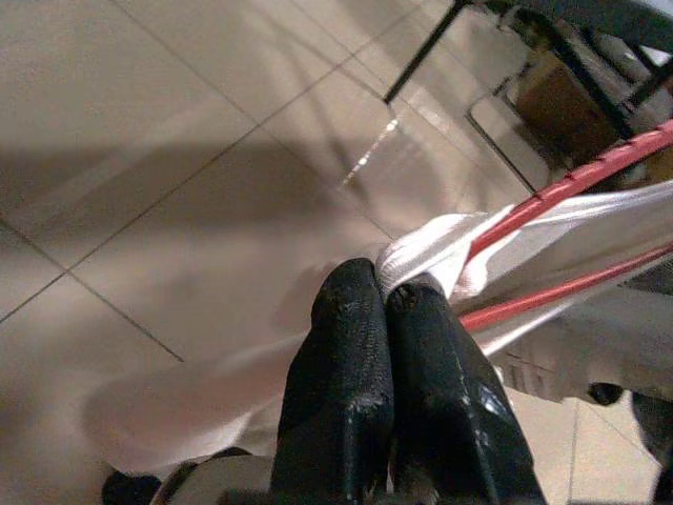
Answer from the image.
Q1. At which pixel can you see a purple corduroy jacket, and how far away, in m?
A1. not in the image

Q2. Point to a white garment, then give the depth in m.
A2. (432, 246), 0.090 m

